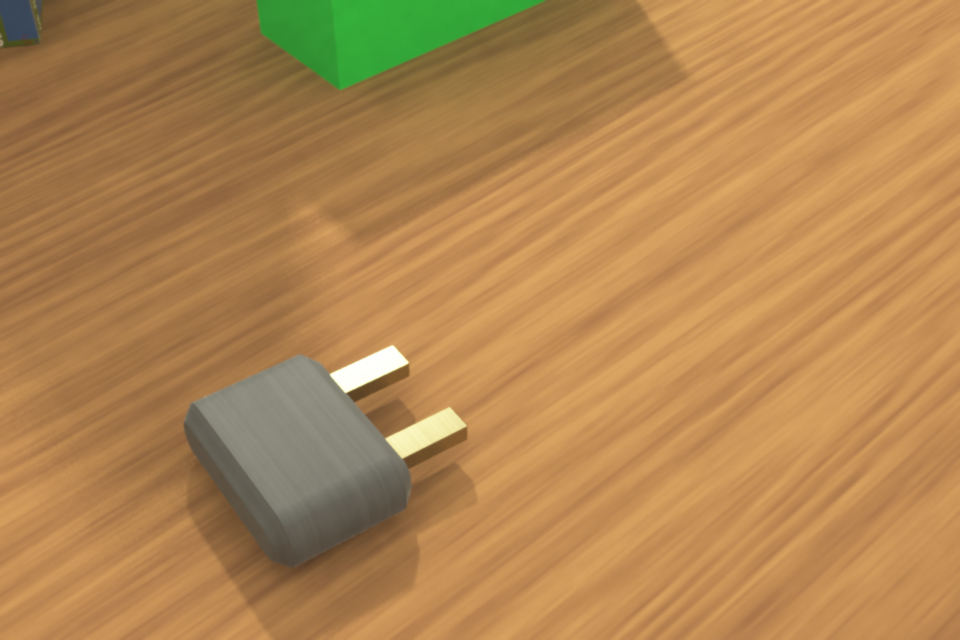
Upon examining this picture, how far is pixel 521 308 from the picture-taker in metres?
0.313

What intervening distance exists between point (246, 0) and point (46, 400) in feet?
0.562

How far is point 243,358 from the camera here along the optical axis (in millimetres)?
302

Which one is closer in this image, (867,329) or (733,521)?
(733,521)

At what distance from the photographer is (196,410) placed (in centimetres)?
27.1

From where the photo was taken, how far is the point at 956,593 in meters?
0.254

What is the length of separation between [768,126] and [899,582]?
149mm

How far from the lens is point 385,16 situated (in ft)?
1.238

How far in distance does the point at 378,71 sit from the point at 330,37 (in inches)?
0.80

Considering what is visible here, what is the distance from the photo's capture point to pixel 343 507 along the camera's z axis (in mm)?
255

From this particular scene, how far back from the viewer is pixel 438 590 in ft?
0.838

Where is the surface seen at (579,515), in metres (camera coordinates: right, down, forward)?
(0.019, 0.038, 0.268)

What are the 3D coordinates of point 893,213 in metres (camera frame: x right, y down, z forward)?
(0.102, -0.026, 0.338)

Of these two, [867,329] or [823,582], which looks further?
[867,329]

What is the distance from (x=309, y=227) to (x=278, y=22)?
0.280 ft

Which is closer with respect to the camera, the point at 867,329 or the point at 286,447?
the point at 286,447

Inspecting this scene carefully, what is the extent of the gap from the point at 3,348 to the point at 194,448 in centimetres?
6.0

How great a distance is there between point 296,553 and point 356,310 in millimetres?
76

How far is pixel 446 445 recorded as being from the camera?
274 millimetres

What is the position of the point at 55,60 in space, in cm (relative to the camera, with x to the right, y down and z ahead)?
(-12.2, -7.5, 39.4)

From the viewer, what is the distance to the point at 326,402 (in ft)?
0.892
